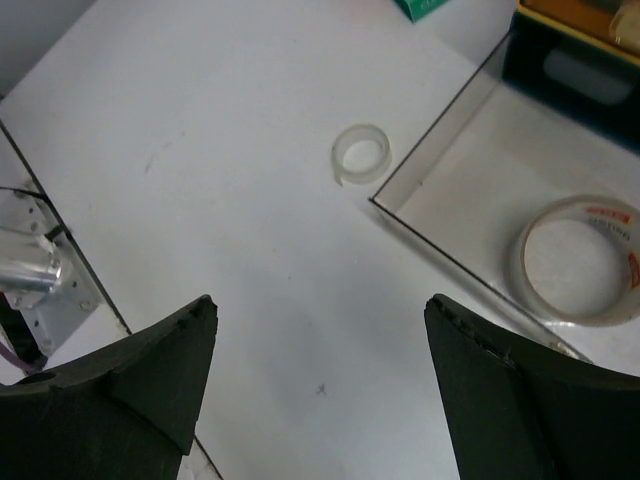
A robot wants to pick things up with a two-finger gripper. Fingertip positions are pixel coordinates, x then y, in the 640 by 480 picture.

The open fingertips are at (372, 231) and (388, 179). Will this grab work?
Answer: Yes

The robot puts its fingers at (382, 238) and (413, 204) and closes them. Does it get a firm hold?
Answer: Yes

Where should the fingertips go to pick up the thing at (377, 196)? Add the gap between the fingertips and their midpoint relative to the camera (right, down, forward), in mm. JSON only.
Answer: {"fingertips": [[380, 229], [406, 206]], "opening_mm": 29, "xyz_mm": [58, -21, 333]}

